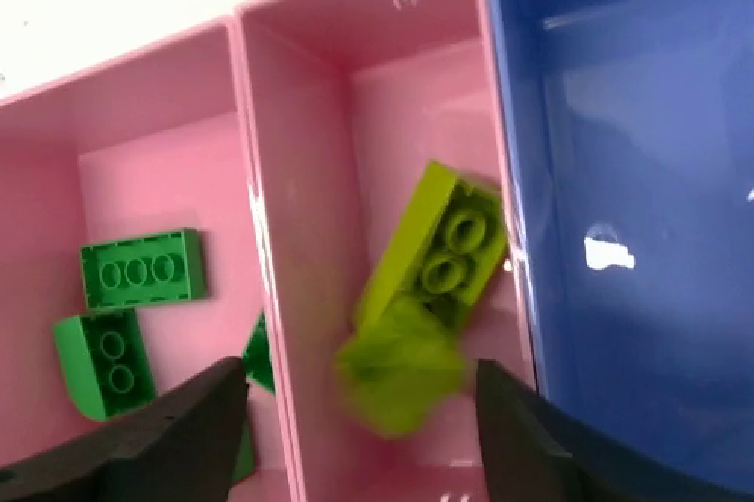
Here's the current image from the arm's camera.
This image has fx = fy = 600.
Operator: left or right for the darker blue bin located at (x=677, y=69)
Robot: right
Operator: For alignment with the yellow-green lego located at (x=448, y=246), is a rightward move of the end effector required? Answer yes or no.
Robot: yes
Operator: How far away along the pointing direction is the darker blue bin from the gripper fingertips? Use inches.
Robot: around 3.9 inches
Operator: Suppose you drive the end effector forward by 1.6 inches. Would you still come up short of the yellow-green lego located at (x=448, y=246)? Answer yes or no.
Robot: yes
